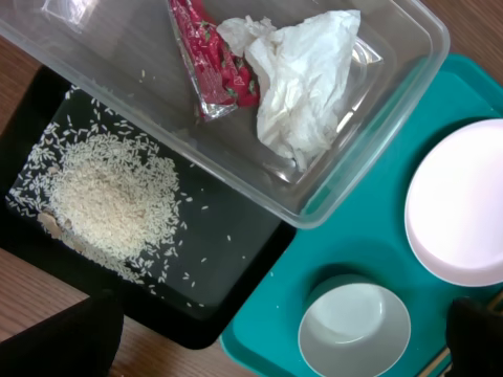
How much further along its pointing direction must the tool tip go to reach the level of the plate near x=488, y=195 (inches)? Roughly 10.7 inches.
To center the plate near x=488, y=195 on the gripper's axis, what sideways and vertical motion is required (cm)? Right 22.9 centimeters, then down 10.2 centimeters.
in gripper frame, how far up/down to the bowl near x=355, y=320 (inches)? Down 9.7 inches.
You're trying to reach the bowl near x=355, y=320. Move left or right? Right.
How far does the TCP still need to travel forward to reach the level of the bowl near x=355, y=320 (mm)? Roughly 225 millimeters.
